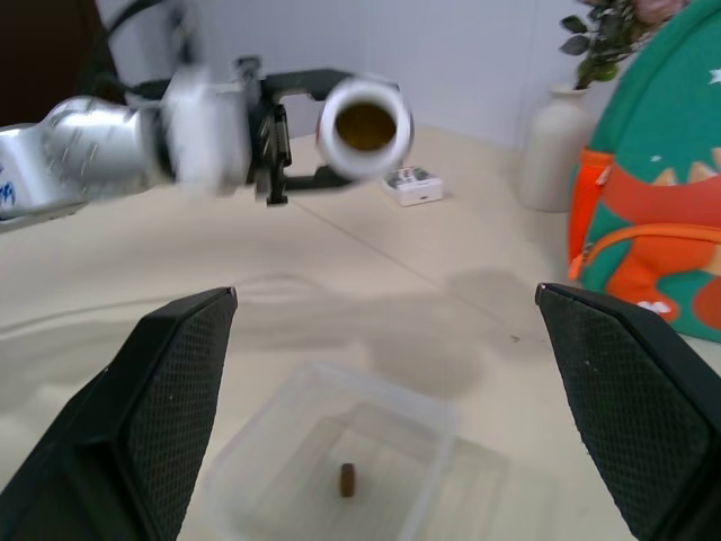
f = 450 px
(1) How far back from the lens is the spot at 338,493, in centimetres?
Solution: 25.8 cm
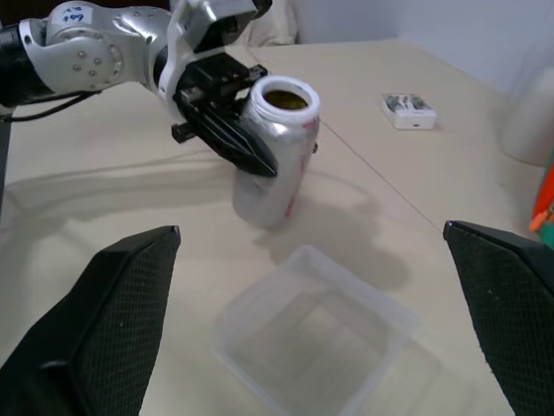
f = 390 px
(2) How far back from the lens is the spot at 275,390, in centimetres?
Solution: 27.4 cm
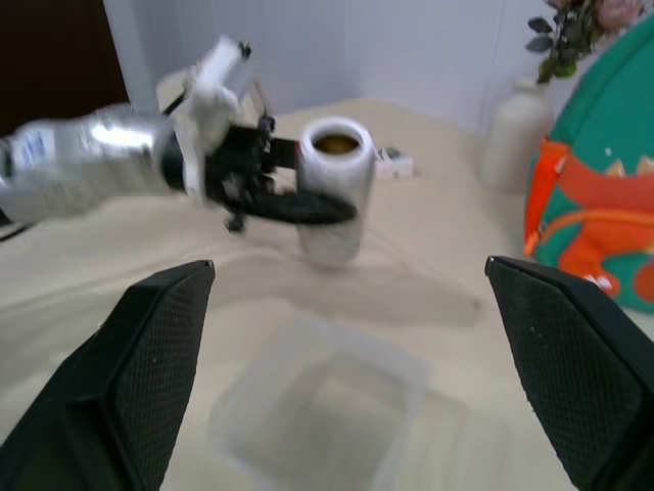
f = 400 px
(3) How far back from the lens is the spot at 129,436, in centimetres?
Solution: 6.0 cm
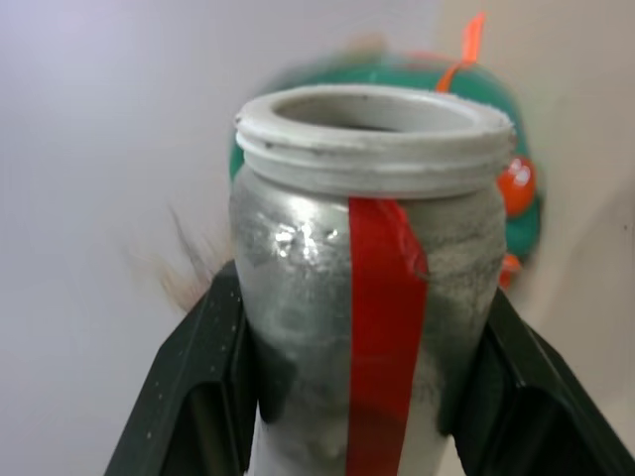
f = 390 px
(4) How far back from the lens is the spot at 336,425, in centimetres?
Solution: 6.5 cm
